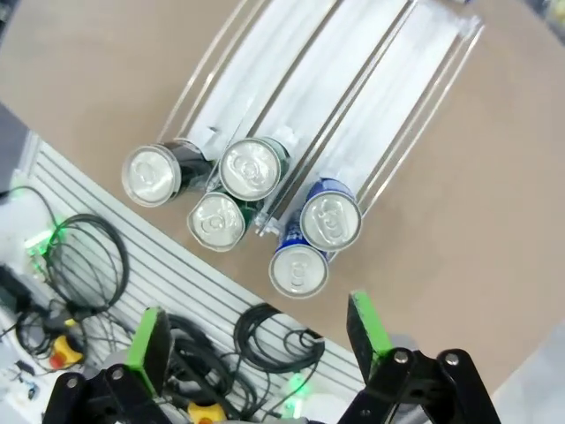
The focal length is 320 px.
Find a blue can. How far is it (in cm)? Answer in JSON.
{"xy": [330, 216], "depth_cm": 25.9}
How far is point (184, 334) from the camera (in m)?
0.64
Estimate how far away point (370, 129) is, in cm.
36.3
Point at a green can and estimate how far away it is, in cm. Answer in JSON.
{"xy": [253, 163], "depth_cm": 25.5}
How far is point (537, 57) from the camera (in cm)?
31.4
